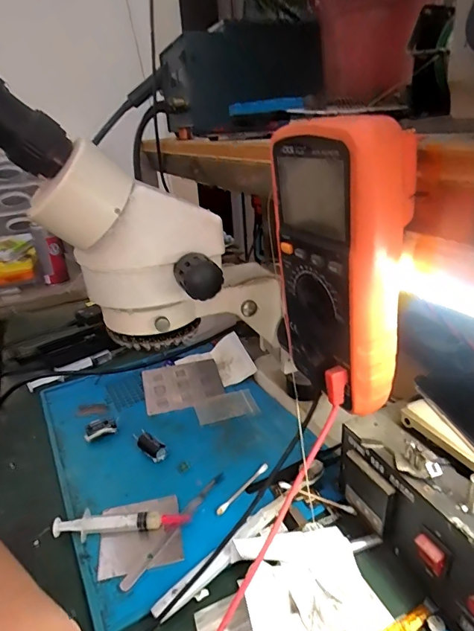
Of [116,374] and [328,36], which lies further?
[116,374]

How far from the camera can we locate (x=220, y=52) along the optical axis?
0.585 meters

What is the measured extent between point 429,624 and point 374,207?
274 mm

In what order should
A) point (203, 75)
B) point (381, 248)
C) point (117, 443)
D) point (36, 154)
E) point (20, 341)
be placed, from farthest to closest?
1. point (20, 341)
2. point (203, 75)
3. point (117, 443)
4. point (36, 154)
5. point (381, 248)

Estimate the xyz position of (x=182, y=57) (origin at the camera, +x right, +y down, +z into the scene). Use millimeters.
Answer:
(-73, -350, 561)

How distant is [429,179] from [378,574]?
0.284m

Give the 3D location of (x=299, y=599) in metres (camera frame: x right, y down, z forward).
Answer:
(0.043, 0.197, 0.287)

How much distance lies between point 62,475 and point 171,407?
0.141m

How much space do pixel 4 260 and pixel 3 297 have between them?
7.3 cm

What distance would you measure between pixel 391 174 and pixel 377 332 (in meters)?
0.089

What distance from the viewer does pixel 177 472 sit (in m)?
0.413

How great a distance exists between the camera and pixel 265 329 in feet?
1.332

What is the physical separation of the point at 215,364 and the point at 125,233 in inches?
12.23

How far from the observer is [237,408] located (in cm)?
49.8

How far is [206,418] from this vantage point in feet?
1.576

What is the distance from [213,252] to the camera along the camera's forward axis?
32.7cm

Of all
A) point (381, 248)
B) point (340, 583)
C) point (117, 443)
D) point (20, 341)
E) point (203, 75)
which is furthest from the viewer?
point (20, 341)

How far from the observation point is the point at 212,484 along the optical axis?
397mm

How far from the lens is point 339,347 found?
10.31 inches

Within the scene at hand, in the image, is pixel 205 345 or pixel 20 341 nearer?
pixel 205 345

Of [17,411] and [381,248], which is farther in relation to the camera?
[17,411]

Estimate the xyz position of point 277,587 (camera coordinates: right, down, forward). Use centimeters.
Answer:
(2.8, 19.0, 28.9)

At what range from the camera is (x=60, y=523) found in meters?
0.352
